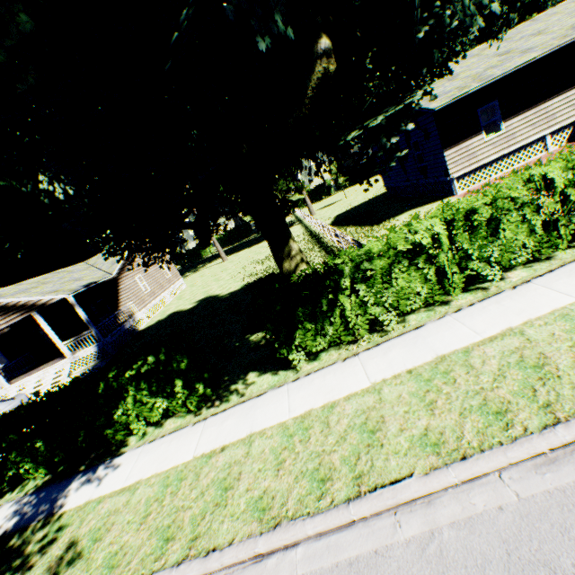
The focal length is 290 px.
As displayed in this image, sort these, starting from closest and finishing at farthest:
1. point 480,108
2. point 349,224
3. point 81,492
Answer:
point 81,492 < point 480,108 < point 349,224

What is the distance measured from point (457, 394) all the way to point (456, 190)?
14.4m

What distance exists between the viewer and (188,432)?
272 inches

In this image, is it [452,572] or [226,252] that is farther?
[226,252]

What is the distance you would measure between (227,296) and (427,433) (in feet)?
51.7

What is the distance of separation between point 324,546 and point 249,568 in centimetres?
107

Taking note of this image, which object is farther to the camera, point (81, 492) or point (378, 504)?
point (81, 492)

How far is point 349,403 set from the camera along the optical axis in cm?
538

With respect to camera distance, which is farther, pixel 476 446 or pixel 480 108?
pixel 480 108

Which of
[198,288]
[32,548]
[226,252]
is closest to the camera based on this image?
[32,548]

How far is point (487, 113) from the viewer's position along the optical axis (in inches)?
919

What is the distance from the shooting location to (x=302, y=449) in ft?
16.2

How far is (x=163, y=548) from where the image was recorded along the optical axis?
4.43 metres

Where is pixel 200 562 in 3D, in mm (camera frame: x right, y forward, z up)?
(-1202, 3984, -3816)

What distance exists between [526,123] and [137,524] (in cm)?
2150

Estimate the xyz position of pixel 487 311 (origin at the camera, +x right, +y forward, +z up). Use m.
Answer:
(4.16, 5.98, -0.49)

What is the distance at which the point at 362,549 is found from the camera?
340 centimetres

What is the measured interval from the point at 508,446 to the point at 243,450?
4.25 m

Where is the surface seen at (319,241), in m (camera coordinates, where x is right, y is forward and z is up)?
(2.34, 21.09, 3.39)

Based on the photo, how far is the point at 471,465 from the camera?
3559 mm

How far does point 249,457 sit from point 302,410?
1.31 m

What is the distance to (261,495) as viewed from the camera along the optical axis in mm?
4492

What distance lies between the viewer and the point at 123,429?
8.10 metres
